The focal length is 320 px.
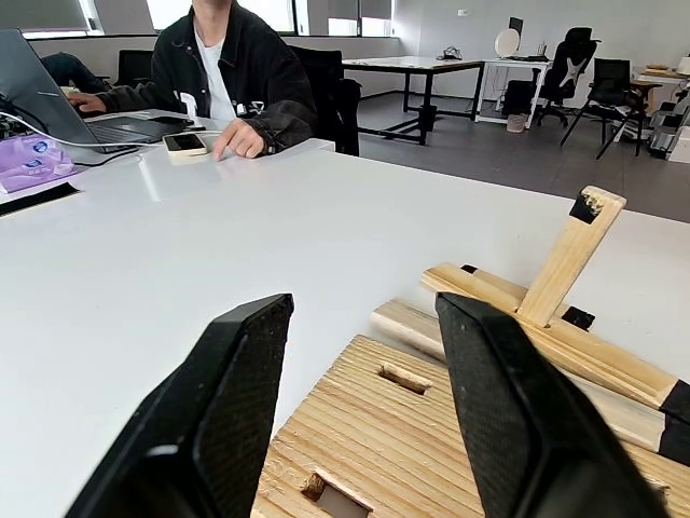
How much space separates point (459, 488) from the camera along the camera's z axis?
16.8cm

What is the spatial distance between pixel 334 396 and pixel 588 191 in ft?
0.70

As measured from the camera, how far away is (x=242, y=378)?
6.6 centimetres

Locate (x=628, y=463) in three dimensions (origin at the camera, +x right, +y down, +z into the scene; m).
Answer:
(0.041, 0.028, 0.049)

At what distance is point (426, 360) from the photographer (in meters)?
0.25

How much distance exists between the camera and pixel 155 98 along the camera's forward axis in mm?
1034

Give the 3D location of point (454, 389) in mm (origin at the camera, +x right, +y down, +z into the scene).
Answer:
(27, 30, 89)

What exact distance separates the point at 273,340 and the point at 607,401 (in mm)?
234

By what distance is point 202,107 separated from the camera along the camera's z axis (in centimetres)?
95.6

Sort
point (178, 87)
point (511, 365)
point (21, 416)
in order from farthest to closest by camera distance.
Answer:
point (178, 87) > point (21, 416) > point (511, 365)

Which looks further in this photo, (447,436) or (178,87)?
(178,87)

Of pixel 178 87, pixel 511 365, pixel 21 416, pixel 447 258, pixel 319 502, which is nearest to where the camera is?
pixel 511 365

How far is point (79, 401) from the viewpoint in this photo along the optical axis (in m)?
0.24

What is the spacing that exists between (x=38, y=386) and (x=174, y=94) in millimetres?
1009

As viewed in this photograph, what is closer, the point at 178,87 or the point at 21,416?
the point at 21,416

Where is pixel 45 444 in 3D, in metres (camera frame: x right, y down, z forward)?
(-0.206, 0.110, 0.215)

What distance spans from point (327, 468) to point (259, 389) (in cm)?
12.7

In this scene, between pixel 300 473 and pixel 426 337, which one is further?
pixel 426 337

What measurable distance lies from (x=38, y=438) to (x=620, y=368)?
40.7 centimetres

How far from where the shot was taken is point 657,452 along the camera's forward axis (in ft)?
0.62

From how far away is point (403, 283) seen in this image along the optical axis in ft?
1.17

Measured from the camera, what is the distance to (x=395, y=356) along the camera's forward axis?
239 millimetres
